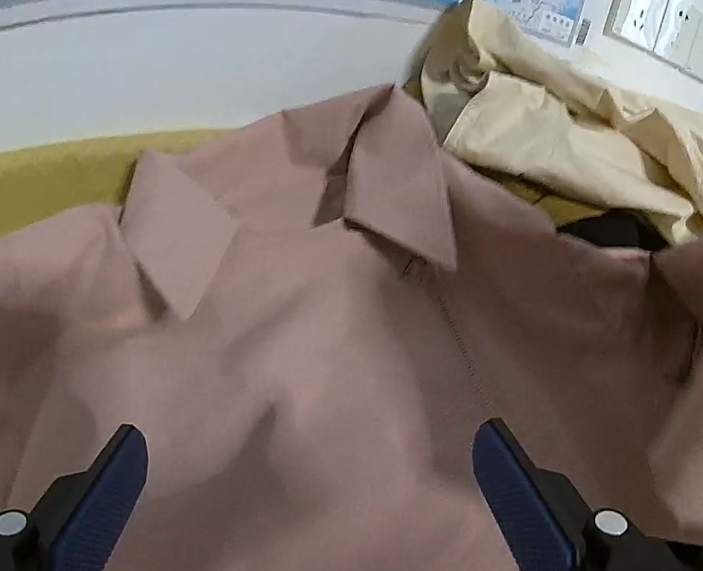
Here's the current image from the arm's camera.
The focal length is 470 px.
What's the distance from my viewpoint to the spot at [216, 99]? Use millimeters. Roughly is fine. I'd say 313 millimetres.
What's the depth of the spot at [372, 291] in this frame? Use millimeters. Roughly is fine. Looks like 280 millimetres.
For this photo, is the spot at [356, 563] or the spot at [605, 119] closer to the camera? It's the spot at [356, 563].
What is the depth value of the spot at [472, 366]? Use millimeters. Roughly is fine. It's roughly 251 millimetres from the lens.
